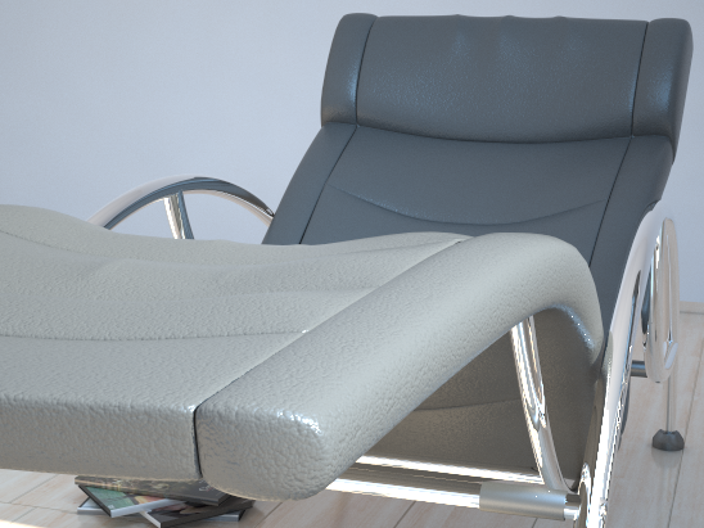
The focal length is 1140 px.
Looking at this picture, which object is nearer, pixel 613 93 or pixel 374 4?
pixel 613 93

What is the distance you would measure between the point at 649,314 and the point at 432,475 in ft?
1.37

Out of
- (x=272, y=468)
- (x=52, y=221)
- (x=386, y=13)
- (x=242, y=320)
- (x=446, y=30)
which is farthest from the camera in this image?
(x=386, y=13)

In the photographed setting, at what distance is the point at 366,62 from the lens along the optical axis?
238 centimetres

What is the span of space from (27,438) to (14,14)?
14.4 feet

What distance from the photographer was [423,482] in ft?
3.87

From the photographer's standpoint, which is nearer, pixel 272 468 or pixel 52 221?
pixel 272 468

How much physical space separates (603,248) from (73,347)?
1320 millimetres

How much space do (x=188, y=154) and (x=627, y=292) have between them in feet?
11.2

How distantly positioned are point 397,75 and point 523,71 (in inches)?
10.1

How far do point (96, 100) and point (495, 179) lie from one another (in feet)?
9.36

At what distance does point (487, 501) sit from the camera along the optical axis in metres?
1.15

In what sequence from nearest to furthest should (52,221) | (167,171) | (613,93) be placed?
(52,221) < (613,93) < (167,171)

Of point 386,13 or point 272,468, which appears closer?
point 272,468

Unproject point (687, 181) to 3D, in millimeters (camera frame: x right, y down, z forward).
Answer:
(1179, -291, 3951)

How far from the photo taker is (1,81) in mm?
4798

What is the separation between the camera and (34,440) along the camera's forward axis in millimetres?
618

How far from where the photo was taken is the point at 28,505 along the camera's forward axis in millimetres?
2250

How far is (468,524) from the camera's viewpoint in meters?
2.14

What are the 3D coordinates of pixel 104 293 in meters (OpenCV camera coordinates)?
(-0.19, 0.02, 0.91)

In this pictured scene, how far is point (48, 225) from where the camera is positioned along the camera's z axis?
3.77 ft

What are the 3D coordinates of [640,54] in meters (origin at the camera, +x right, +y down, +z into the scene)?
(0.56, -0.41, 2.21)

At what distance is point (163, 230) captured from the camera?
184 inches
